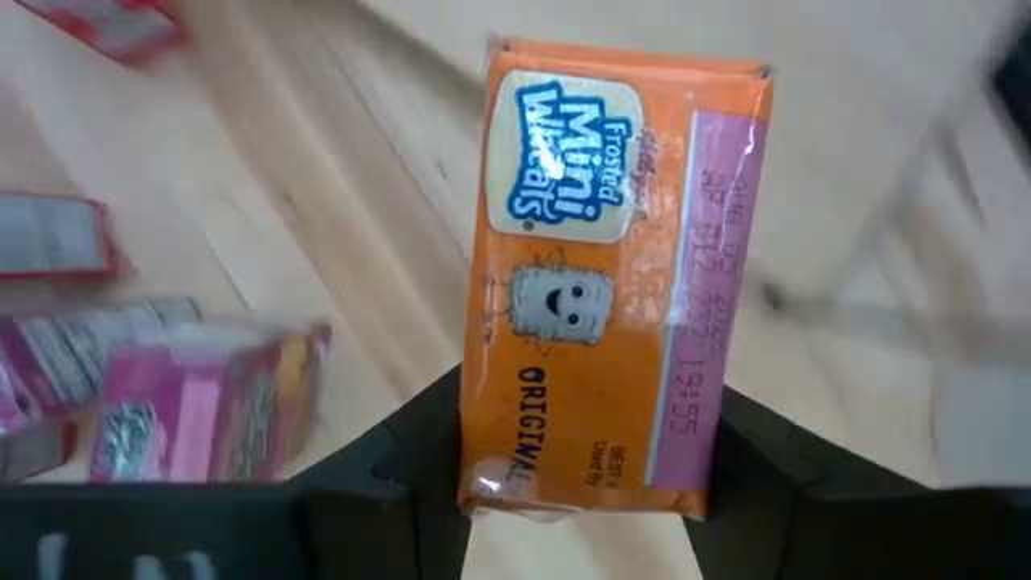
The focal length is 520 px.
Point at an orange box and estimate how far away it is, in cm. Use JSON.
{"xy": [624, 131], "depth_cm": 6.9}
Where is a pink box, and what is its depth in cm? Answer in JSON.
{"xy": [213, 381], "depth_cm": 18.2}
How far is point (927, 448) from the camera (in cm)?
30.8
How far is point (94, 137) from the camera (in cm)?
29.7
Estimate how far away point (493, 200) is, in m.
0.070
